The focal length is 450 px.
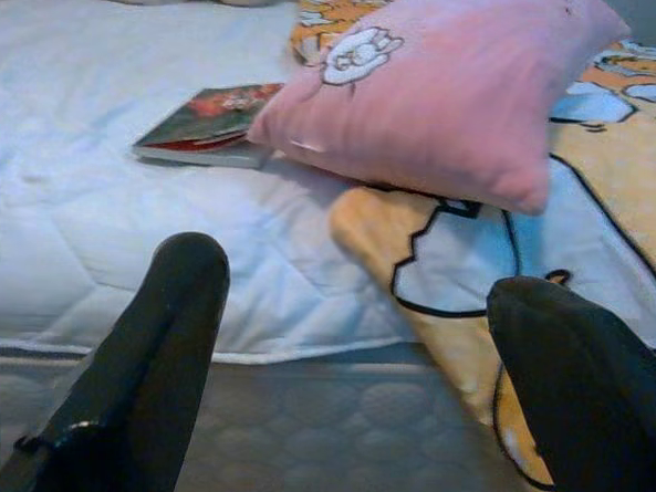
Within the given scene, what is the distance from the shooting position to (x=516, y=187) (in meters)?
0.309

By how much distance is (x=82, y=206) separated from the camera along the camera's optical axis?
392 millimetres

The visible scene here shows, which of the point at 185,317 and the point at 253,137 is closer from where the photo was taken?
the point at 185,317

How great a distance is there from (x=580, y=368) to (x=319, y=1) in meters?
1.348

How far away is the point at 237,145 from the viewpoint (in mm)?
461

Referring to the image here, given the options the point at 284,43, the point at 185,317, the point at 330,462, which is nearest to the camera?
the point at 185,317

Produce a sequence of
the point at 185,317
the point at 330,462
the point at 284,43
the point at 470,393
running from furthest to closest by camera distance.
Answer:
the point at 284,43 > the point at 330,462 > the point at 470,393 > the point at 185,317

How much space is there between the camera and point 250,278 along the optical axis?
1.204 ft

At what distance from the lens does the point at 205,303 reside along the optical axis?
8.6 cm

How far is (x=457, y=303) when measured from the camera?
0.346m

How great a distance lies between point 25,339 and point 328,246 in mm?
251

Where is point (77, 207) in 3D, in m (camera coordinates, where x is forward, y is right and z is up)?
(0.391, -0.217, 0.033)

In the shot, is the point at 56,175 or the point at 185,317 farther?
the point at 56,175

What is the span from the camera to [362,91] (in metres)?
0.363

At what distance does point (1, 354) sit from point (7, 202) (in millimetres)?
130

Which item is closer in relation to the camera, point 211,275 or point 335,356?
point 211,275

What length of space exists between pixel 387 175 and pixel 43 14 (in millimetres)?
1031

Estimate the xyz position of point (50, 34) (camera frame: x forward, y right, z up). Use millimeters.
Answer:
(864, -532, 405)

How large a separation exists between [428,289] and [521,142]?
0.124m

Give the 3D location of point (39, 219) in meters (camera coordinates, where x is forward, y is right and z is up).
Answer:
(0.380, -0.244, 0.022)

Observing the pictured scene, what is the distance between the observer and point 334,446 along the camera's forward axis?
1.414ft

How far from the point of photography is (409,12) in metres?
0.415

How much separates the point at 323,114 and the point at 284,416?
264mm
